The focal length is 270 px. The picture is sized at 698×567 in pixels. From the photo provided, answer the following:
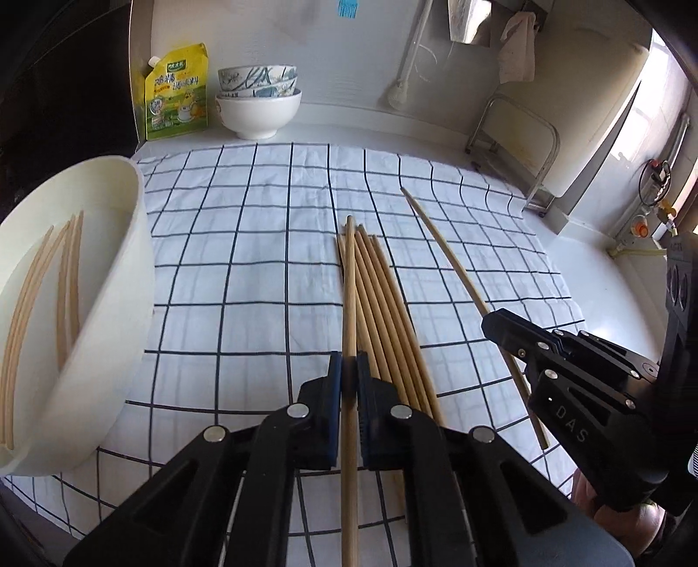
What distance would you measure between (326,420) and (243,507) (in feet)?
0.13

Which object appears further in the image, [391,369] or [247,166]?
[247,166]

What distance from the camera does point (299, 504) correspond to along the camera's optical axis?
0.371ft

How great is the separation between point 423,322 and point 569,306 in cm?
23.1

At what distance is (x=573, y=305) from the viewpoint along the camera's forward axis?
0.848ft

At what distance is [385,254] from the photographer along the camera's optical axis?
0.787 ft

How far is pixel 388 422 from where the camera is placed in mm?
75

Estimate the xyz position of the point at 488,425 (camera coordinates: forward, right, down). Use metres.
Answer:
(0.160, 0.103, 0.098)

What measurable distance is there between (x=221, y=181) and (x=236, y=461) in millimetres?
288

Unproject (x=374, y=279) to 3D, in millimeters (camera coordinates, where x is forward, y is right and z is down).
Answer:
(210, 21, -11)

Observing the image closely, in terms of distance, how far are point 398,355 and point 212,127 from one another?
18.86 inches

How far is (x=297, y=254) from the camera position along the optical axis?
0.715 ft

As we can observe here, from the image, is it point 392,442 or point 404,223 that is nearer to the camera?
point 392,442

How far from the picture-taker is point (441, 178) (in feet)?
1.08

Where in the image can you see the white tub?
[109,305]

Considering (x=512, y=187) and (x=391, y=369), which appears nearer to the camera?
(x=391, y=369)

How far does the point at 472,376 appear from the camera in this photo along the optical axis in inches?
7.20

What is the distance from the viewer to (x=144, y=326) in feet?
0.44
